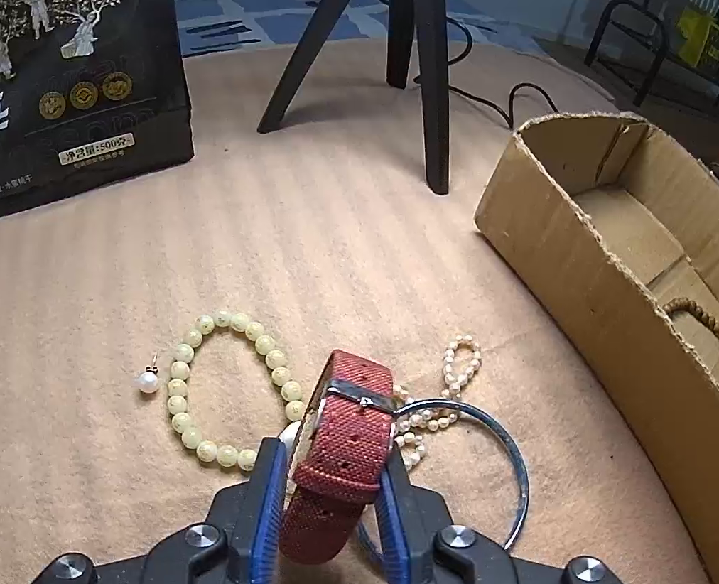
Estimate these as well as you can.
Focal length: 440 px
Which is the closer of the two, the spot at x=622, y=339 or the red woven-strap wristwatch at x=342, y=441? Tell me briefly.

The closer one is the red woven-strap wristwatch at x=342, y=441.

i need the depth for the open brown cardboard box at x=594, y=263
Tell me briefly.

That's 6.1 in.

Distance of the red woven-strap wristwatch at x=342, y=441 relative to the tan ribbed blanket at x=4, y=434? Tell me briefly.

roughly 5.8 in

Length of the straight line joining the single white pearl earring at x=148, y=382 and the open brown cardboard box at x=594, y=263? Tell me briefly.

approx 7.1 in

